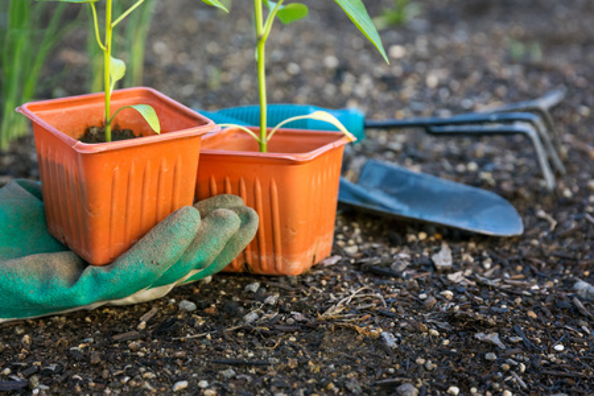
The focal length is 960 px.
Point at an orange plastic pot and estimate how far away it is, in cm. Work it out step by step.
Position in the image: (112, 170)
Opposite edges: (46, 207), (205, 118)
Size in the image = √((205 - 46)² + (207 - 118)²) = 182 px
Physical size ≈ 9.7 cm
Depth = focal length × physical size / size in the image = 960 × 9.7 / 182 = 51.2 cm
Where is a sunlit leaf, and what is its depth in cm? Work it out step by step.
Position in the image: (318, 119)
Opposite edges: (276, 126), (354, 135)
Size in the image = √((354 - 276)² + (135 - 126)²) = 79 px
Physical size ≈ 4.4 cm
Depth = focal length × physical size / size in the image = 960 × 4.4 / 79 = 53.5 cm
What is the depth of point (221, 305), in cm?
54.7
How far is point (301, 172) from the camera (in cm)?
53.8
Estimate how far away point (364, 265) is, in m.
0.595
